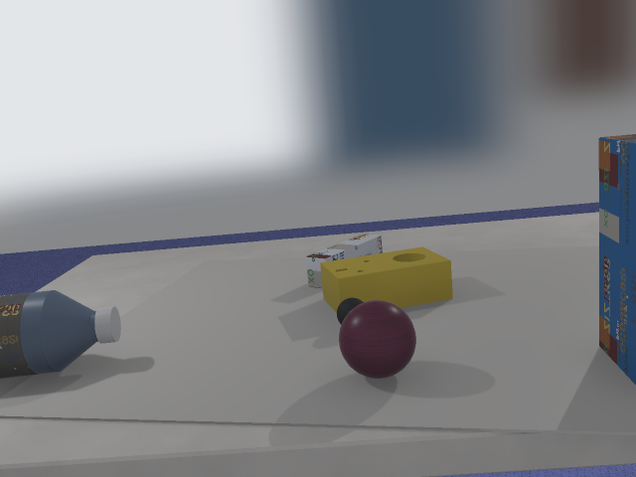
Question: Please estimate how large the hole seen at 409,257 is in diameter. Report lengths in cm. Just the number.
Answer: 3

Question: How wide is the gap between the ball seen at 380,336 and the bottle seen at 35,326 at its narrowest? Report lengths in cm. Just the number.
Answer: 19

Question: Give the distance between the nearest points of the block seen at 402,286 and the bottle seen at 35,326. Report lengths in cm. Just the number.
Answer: 20

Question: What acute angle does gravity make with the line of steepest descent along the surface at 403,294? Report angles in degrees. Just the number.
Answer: 0

